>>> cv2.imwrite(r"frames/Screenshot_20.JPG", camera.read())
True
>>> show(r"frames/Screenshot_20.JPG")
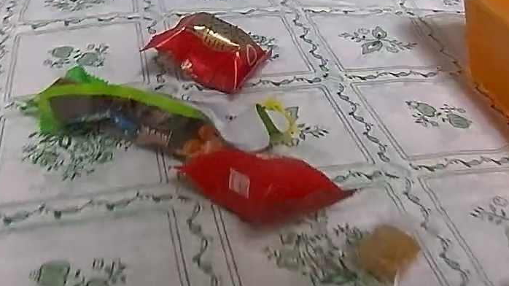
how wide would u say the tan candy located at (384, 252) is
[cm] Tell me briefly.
About 2.3 centimeters.
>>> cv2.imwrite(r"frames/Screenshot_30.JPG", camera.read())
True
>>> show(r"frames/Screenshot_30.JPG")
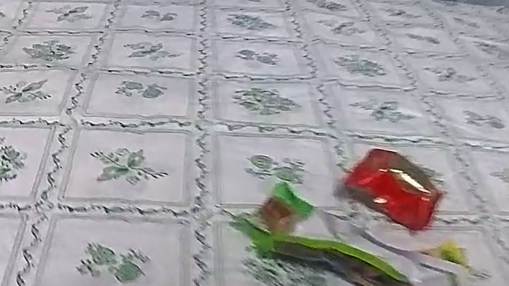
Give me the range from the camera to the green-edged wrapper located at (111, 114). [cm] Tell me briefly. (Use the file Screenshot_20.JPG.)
The green-edged wrapper located at (111, 114) sits about 24.1 centimeters away.
